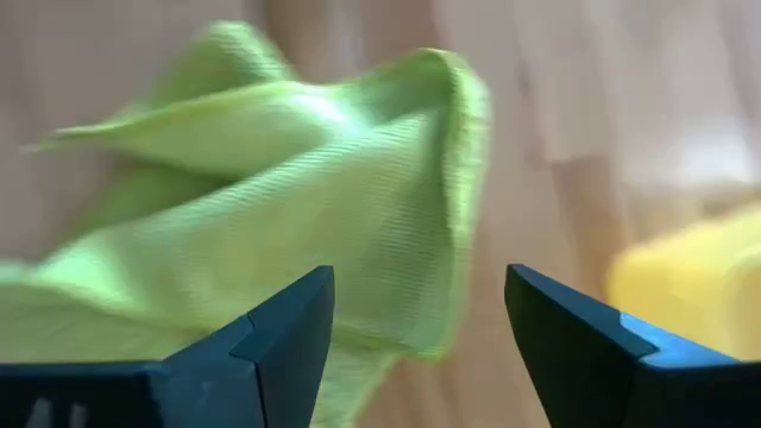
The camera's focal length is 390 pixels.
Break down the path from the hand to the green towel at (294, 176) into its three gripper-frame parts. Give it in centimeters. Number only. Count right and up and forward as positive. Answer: -4.6, +1.9, +4.5
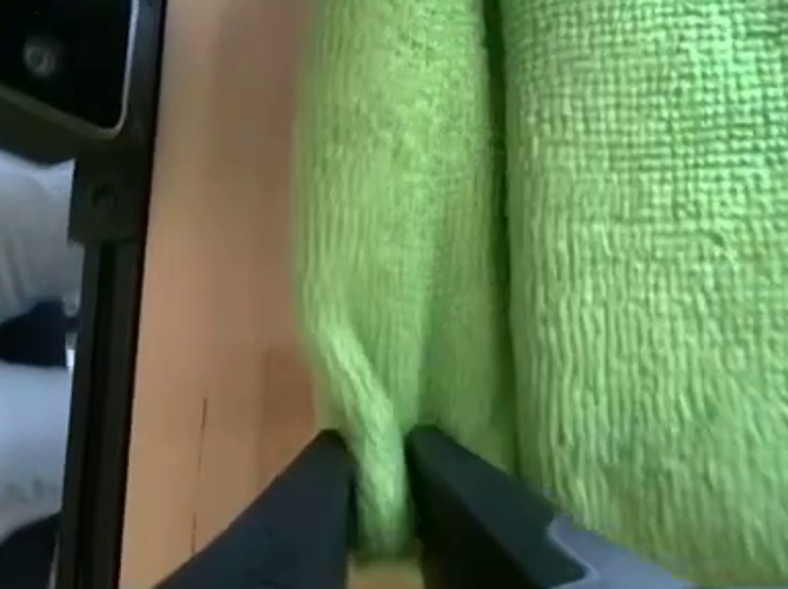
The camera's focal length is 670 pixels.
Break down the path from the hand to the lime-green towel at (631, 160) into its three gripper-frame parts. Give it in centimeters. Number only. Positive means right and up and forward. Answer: +3.7, +4.7, +0.7
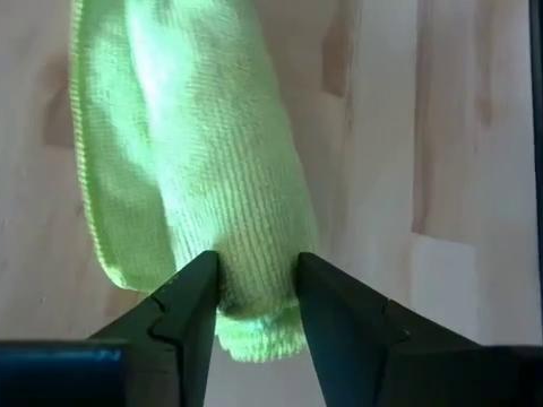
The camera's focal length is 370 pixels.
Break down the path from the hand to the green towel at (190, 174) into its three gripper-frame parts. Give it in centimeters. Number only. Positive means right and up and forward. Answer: -2.2, +2.7, +0.8
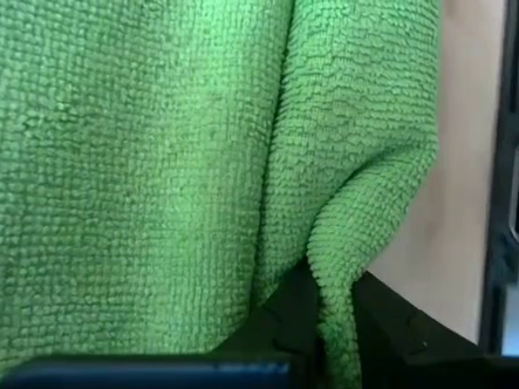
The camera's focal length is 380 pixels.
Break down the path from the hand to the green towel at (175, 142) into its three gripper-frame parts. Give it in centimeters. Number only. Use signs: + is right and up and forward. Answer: -4.0, +4.1, -0.6
